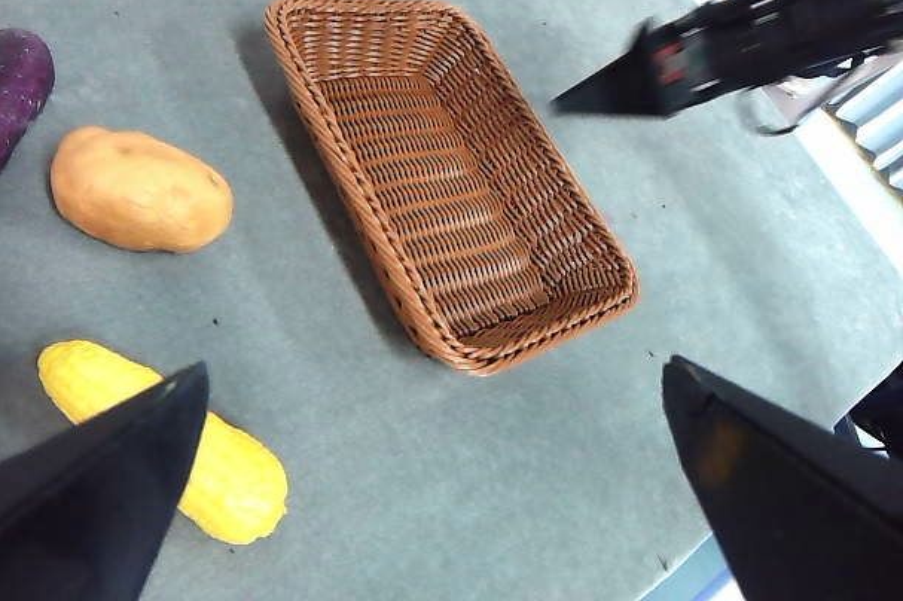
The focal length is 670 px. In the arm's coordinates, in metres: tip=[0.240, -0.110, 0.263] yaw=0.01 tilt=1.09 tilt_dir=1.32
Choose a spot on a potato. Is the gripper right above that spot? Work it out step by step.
Potato: at (139, 189)
Going straight down, the gripper lands: below the picture
Error right in the picture ~ -0.079 m
Error up in the picture ~ 0.180 m
Picture right, in the arm's axes = (cos(yaw), sin(yaw)) = (cos(0.01), sin(0.01)) = (1.000, 0.010)
Picture up, in the arm's axes = (-sin(yaw), cos(yaw)) = (-0.010, 1.000)
Move = error right * picture right + error up * picture up = -0.079 * (1.000, 0.010) + 0.180 * (-0.010, 1.000) = (-0.081, 0.179) m
Goal = tip + move = (0.240, -0.110) + (-0.081, 0.179) = (0.159, 0.069) m
Length of the move = sqrt((-0.081)**2 + 0.179**2) = 0.196 m
Lined up (within 0.02 m)? 0.196 >= 0.02, so no
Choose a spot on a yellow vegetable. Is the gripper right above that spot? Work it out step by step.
Yellow vegetable: at (234, 482)
Going straight down, the gripper lands: below the picture
Error right in the picture ~ -0.001 m
Error up in the picture ~ 0.046 m
Picture right, in the arm's axes = (cos(yaw), sin(yaw)) = (cos(0.01), sin(0.01)) = (1.000, 0.010)
Picture up, in the arm's axes = (-sin(yaw), cos(yaw)) = (-0.010, 1.000)
Move = error right * picture right + error up * picture up = -0.001 * (1.000, 0.010) + 0.046 * (-0.010, 1.000) = (-0.001, 0.046) m
Goal = tip + move = (0.240, -0.110) + (-0.001, 0.046) = (0.239, -0.064) m
Length of the move = sqrt((-0.001)**2 + 0.046**2) = 0.046 m
Lined up (within 0.02 m)? 0.046 >= 0.02, so no
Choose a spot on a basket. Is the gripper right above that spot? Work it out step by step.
Basket: at (442, 171)
Going straight down, the gripper lands: below the picture
Error right in the picture ~ 0.117 m
Error up in the picture ~ 0.315 m
Picture right, in the arm's axes = (cos(yaw), sin(yaw)) = (cos(0.01), sin(0.01)) = (1.000, 0.010)
Picture up, in the arm's axes = (-sin(yaw), cos(yaw)) = (-0.010, 1.000)
Move = error right * picture right + error up * picture up = 0.117 * (1.000, 0.010) + 0.315 * (-0.010, 1.000) = (0.114, 0.316) m
Goal = tip + move = (0.240, -0.110) + (0.114, 0.316) = (0.354, 0.206) m
Length of the move = sqrt(0.114**2 + 0.316**2) = 0.336 m
Lined up (within 0.02 m)? 0.336 >= 0.02, so no
